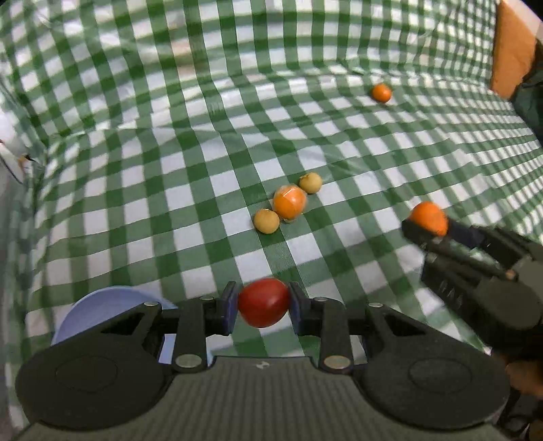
- The pale blue bowl @ (92, 306) is how far from the camera?
(A) 0.214 m (B) 0.436 m
- A
- How far into the scene is the red tomato @ (263, 302), counting from the camera?
(A) 0.079 m (B) 0.128 m (C) 0.048 m
- B
- The lone mandarin @ (381, 92): less than 0.9 m from camera?
(A) No (B) Yes
- B
- Is the green-checked cloth @ (170, 169) in excess of 0.2 m from the lens?
(A) Yes (B) No
- A
- Find the real distance, not the image one, between the pale blue bowl @ (92, 306) and the wrapped orange @ (289, 202).
(A) 0.156 m (B) 0.246 m (C) 0.063 m (D) 0.099 m
- B
- What's the depth of the wrapped orange @ (289, 202) in this frame?
(A) 0.572 m (B) 0.127 m (C) 0.270 m
- C
- camera-to-spot at pixel (250, 110) minus camera-to-spot at pixel (383, 243)?
(A) 0.102 m (B) 0.151 m
- A
- Is it the case that the spot at pixel (196, 356) is closer to the camera than the spot at pixel (119, 179)?
(A) Yes (B) No
- A
